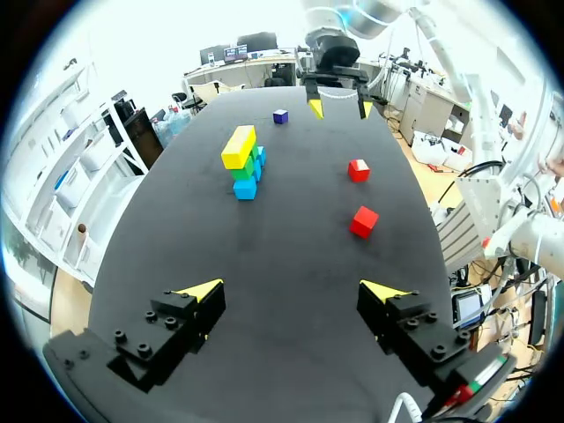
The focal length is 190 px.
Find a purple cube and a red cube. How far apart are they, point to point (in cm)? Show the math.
Purple cube: at (280, 115), depth ≈ 45.1 cm
Red cube: at (365, 219), depth ≈ 25.1 cm
Gap in the image plane ≈ 31.0 cm
Depth gap = 45.1 − 25.1 = 20.0 cm
Total distance = √(gap in the image plane² + depth gap²) = √(31.0² + 20.0²) = 36.9 cm
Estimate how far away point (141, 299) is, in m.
0.209
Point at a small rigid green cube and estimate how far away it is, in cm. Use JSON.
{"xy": [243, 174], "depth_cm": 29.0}
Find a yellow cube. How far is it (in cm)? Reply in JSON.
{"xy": [238, 149], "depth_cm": 26.1}
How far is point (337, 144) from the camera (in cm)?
40.8
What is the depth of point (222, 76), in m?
2.297
